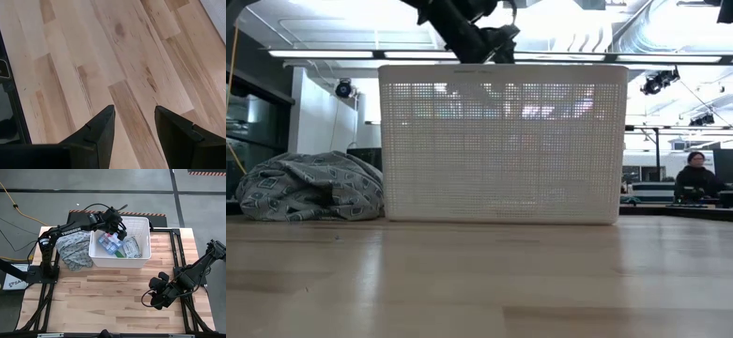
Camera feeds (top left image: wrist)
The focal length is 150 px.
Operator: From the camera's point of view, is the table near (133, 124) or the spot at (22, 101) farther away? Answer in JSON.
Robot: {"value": "spot at (22, 101)"}
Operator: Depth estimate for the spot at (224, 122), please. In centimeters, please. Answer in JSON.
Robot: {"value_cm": 25.3}
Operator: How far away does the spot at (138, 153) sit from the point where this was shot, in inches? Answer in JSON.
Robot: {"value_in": 10.7}
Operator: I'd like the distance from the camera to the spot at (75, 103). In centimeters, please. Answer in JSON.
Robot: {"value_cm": 30.9}
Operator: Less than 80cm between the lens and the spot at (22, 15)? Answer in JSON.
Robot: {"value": true}
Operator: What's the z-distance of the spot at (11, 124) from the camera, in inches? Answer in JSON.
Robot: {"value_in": 12.9}
